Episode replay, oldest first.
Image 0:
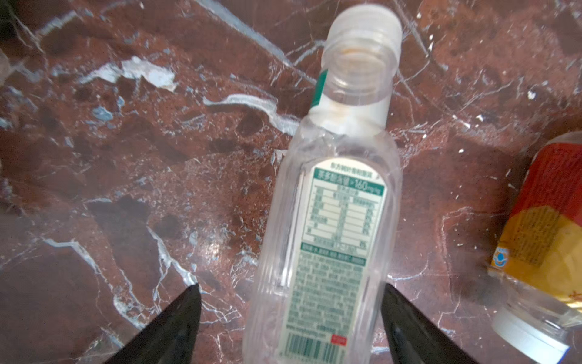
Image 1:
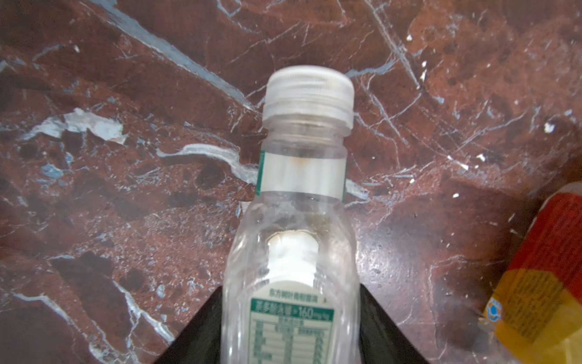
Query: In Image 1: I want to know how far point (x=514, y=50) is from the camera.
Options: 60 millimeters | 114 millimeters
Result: 114 millimeters
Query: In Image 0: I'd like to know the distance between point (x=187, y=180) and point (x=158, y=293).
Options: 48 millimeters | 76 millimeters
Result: 76 millimeters
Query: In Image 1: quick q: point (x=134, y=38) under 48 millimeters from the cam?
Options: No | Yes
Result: No
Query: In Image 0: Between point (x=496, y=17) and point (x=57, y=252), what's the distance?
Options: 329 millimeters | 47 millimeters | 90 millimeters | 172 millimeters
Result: 329 millimeters
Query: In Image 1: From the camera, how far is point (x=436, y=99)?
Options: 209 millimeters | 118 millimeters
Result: 118 millimeters
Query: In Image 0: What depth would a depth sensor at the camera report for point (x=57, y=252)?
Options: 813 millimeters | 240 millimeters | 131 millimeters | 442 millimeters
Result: 131 millimeters
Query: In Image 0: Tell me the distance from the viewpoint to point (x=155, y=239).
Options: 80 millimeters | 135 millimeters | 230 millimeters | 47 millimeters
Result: 135 millimeters
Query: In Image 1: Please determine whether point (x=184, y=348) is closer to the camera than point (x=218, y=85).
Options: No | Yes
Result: Yes
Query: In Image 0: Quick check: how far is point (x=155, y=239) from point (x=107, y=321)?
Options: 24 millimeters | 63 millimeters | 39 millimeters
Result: 63 millimeters
